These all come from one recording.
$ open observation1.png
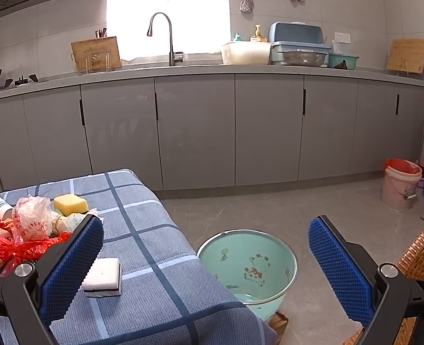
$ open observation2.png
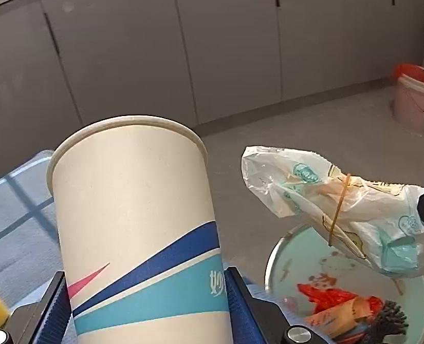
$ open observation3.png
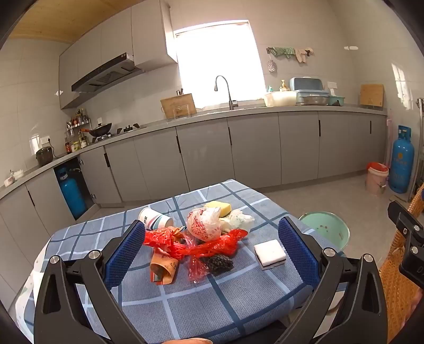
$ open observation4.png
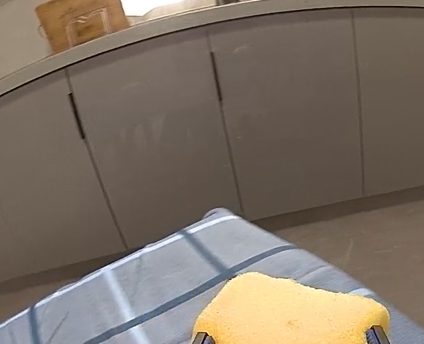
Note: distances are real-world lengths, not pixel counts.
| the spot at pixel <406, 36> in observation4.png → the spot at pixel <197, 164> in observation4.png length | 774mm |
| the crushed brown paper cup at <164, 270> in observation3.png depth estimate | 292mm |
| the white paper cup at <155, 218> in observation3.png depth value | 426mm |
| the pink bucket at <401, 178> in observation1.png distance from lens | 1149mm |
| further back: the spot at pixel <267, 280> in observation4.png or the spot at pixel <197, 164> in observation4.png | the spot at pixel <197, 164> in observation4.png |
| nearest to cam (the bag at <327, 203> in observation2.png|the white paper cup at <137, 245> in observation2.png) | the white paper cup |
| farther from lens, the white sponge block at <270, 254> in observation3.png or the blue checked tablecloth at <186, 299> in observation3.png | the white sponge block |
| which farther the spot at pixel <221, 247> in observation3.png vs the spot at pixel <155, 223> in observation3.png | the spot at pixel <155, 223> in observation3.png |
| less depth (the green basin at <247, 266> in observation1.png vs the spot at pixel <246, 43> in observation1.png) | the green basin at <247, 266> in observation1.png |
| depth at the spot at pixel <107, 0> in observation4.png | 1328mm |
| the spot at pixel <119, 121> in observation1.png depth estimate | 1298mm |
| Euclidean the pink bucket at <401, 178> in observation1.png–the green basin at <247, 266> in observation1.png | 1119mm |
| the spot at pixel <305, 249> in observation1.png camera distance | 1085mm |
